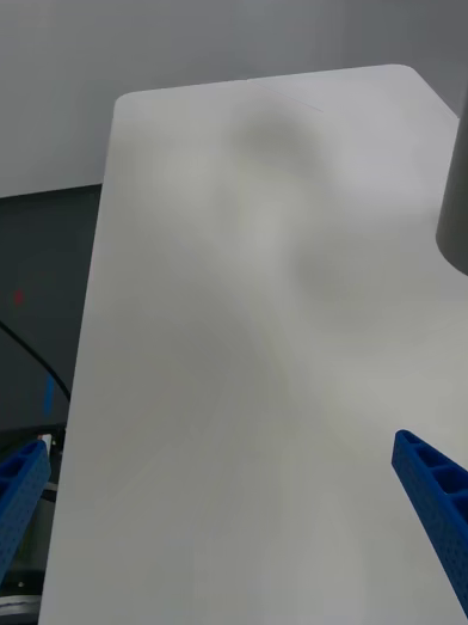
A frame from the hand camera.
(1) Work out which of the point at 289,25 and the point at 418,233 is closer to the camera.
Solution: The point at 418,233.
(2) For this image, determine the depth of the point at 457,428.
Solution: 1.4 feet.
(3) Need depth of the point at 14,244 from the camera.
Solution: 5.9 feet.
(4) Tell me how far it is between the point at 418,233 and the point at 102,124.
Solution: 5.0 feet.
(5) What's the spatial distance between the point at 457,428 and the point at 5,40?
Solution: 5.8 feet.
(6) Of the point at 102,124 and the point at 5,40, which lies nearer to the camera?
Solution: The point at 5,40.
